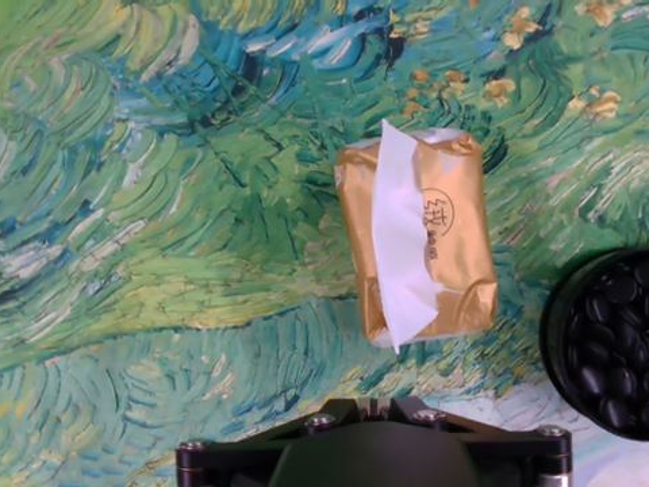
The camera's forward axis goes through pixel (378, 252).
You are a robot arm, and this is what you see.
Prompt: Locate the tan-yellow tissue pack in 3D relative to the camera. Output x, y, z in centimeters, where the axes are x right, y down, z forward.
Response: [5.3, -0.5, 39.2]

